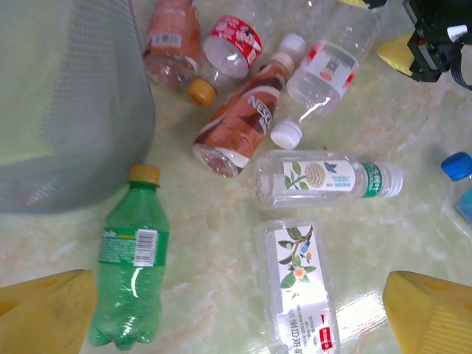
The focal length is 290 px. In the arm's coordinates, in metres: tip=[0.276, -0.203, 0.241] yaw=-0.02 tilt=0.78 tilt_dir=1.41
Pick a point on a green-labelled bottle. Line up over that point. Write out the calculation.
Green-labelled bottle: pixel (131, 261)
Where the gripper would land: (210, 258)
Offset right in the picture: about -0.069 m
Offset up in the picture: about -0.003 m
Picture right, in the arm's axes = (cos(yaw), sin(yaw)) = (cos(-0.02), sin(-0.02)) = (1.000, -0.020)
Picture up, in the arm's axes = (-sin(yaw), cos(yaw)) = (0.020, 1.000)
Move = offset right * picture right + offset up * picture up = -0.069 * (1.000, -0.020) + (-0.003) * (0.020, 1.000) = (-0.069, -0.002) m
Target = tip + move = (0.276, -0.203) + (-0.069, -0.002) = (0.207, -0.205) m
Length of the move = sqrt((-0.069)^2 + (-0.002)^2) = 0.069 m
Already lined up (within 0.02 m)? 0.069 >= 0.02, so no
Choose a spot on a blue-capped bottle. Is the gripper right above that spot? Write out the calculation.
Blue-capped bottle: pixel (456, 166)
Where the gripper would land: (210, 258)
Offset right in the picture: about 0.280 m
Offset up in the picture: about 0.107 m
Picture right, in the arm's axes = (cos(yaw), sin(yaw)) = (cos(-0.02), sin(-0.02)) = (1.000, -0.020)
Picture up, in the arm's axes = (-sin(yaw), cos(yaw)) = (0.020, 1.000)
Move = offset right * picture right + offset up * picture up = 0.280 * (1.000, -0.020) + 0.107 * (0.020, 1.000) = (0.282, 0.101) m
Target = tip + move = (0.276, -0.203) + (0.282, 0.101) = (0.558, -0.102) m
Length of the move = sqrt(0.282^2 + 0.101^2) = 0.300 m
Lined up (within 0.02 m)? 0.300 >= 0.02, so no
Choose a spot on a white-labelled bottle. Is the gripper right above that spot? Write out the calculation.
White-labelled bottle: pixel (296, 178)
Where the gripper would land: (210, 258)
Offset right in the picture: about 0.076 m
Offset up in the picture: about 0.075 m
Picture right, in the arm's axes = (cos(yaw), sin(yaw)) = (cos(-0.02), sin(-0.02)) = (1.000, -0.020)
Picture up, in the arm's axes = (-sin(yaw), cos(yaw)) = (0.020, 1.000)
Move = offset right * picture right + offset up * picture up = 0.076 * (1.000, -0.020) + 0.075 * (0.020, 1.000) = (0.077, 0.073) m
Target = tip + move = (0.276, -0.203) + (0.077, 0.073) = (0.353, -0.130) m
Length of the move = sqrt(0.077^2 + 0.073^2) = 0.106 m
Lined up (within 0.02 m)? 0.106 >= 0.02, so no
